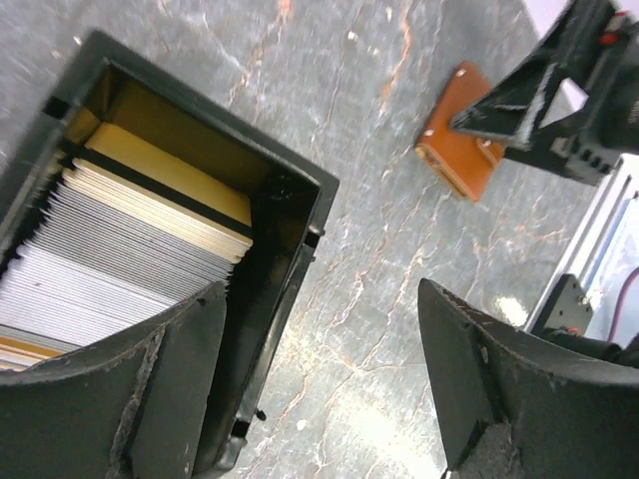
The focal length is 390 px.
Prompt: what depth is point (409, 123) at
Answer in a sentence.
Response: I'd estimate 12.9 in.

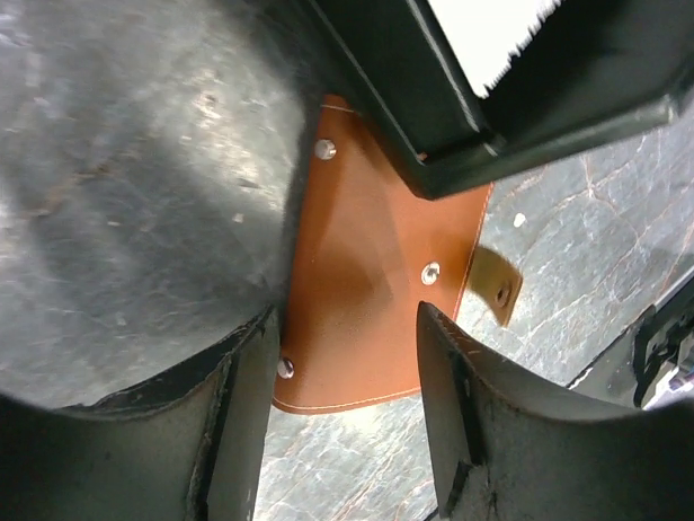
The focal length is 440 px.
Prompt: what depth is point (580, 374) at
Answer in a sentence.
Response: I'd estimate 11.9 in.

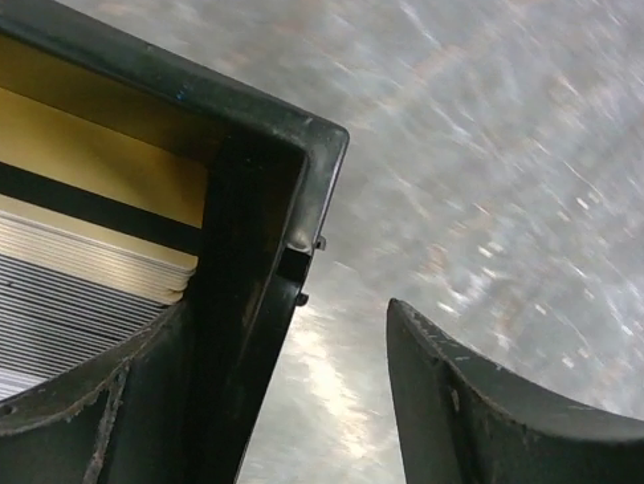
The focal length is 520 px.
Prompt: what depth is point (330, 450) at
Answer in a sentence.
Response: I'd estimate 8.4 in.

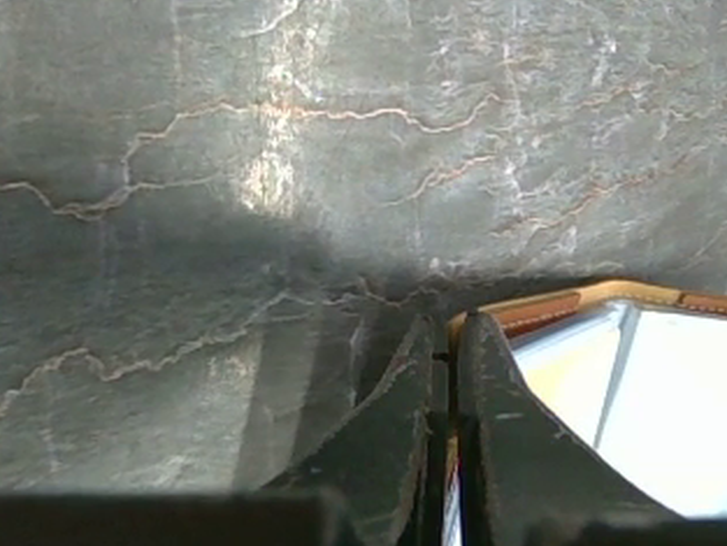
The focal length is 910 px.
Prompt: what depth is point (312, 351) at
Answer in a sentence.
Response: I'd estimate 6.2 in.

